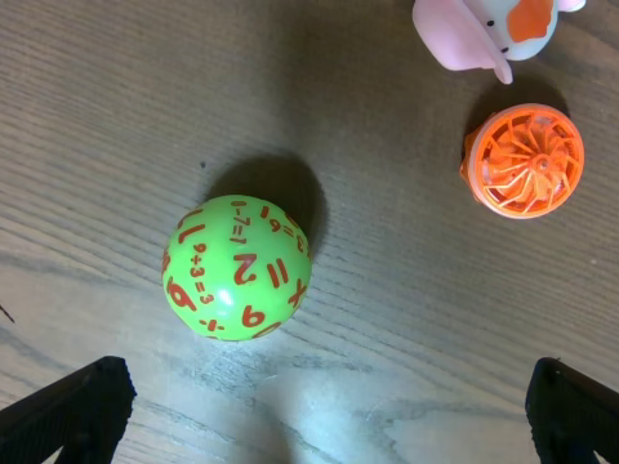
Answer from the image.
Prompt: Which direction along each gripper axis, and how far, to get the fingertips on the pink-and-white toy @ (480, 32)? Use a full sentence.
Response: The hand-frame displacement from the fingertips to the pink-and-white toy @ (480, 32) is 6.2 centimeters to the right, 7.1 centimeters up and 10.8 centimeters forward.

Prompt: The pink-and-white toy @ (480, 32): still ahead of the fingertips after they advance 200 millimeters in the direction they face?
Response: no

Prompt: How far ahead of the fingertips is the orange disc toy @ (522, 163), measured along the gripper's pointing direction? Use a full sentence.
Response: In the pointing direction, the distance still to close between the jaws and the orange disc toy @ (522, 163) is 11.1 centimeters.

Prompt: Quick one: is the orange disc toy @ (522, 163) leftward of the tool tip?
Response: no

